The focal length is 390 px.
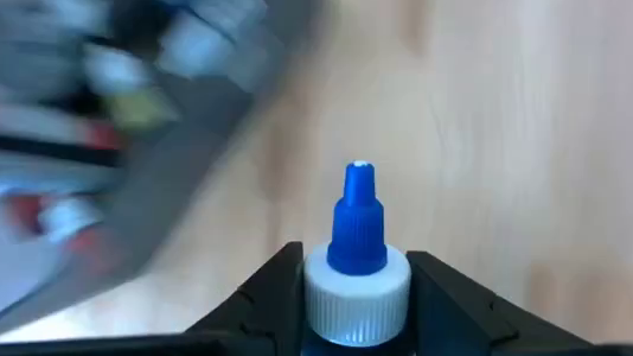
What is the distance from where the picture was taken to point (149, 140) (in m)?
0.165

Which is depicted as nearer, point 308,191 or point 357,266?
point 357,266

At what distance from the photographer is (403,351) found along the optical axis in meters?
0.088

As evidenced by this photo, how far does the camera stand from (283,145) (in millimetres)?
165

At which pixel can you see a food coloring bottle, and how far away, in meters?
(356, 290), 0.083 meters

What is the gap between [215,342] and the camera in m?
0.036

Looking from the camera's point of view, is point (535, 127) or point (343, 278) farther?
point (535, 127)

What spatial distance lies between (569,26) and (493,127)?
1.76 inches

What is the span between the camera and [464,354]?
0.070 metres

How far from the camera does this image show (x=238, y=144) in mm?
170

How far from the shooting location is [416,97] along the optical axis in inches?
5.98

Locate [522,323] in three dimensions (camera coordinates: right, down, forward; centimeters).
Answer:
(3.5, 2.5, 6.3)

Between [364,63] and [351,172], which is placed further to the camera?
[364,63]

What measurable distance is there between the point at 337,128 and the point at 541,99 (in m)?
0.077

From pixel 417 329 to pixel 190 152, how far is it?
0.394 feet

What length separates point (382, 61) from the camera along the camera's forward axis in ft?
0.512

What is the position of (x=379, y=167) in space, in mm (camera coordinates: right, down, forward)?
(25, -4, 154)

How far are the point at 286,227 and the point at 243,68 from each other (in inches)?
2.62
